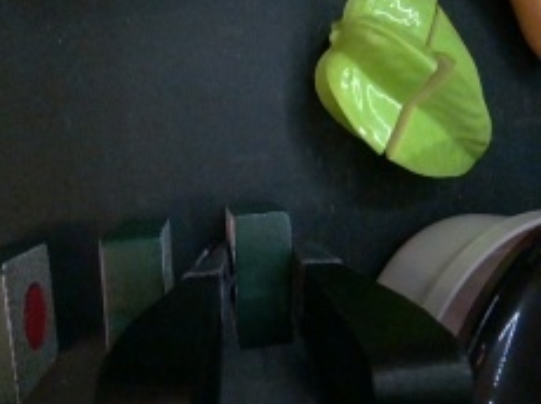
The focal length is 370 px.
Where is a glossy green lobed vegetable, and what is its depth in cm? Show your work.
Pixel: (396, 73)
Opposite edges: (333, 30), (490, 124)
Apparent size = √((490 - 333)² + (124 - 30)²) = 183 px
Actual size ≈ 6.8 cm
Distance from the camera = focal length × actual size / apparent size = 370 × 6.8 / 183 = 13.7 cm
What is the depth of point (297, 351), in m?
0.18
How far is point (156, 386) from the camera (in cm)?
7.1
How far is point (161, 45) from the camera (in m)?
0.16
